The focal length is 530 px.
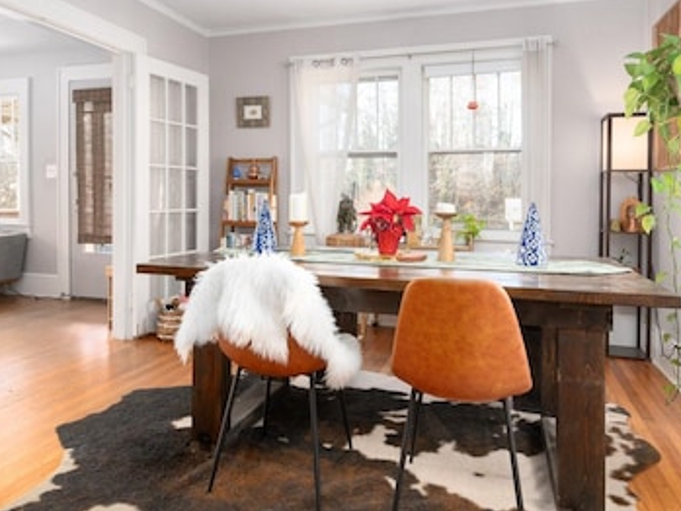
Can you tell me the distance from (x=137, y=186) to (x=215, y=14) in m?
1.64

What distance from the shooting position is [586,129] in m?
3.94

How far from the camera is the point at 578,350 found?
1.85 meters

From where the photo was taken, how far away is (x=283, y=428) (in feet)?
8.47

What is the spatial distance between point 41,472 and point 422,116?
351 centimetres

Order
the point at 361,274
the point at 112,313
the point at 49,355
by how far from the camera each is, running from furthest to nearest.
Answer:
the point at 112,313 → the point at 49,355 → the point at 361,274

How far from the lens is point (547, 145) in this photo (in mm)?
3974

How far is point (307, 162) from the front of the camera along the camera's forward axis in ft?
14.8

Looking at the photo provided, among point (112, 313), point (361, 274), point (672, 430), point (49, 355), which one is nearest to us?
point (361, 274)

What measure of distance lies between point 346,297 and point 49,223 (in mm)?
4642

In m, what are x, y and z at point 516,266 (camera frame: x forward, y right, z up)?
(2.28, 0.75, -0.04)

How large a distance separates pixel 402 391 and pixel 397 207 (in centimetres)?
122

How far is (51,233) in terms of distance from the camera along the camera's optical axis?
554 centimetres

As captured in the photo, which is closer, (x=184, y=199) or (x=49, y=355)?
(x=49, y=355)

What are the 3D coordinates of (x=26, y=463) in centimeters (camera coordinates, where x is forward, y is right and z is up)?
(223, -127, -83)

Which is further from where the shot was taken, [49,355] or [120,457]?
[49,355]

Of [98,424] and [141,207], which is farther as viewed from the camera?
[141,207]

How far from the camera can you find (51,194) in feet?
18.0

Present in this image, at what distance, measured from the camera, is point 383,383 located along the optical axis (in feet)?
10.7

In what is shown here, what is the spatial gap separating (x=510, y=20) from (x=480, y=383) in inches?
133

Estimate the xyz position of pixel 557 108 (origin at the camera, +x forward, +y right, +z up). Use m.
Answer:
(3.98, 1.65, 1.13)

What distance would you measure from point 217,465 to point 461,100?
3365mm

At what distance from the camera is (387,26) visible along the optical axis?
4.34 meters
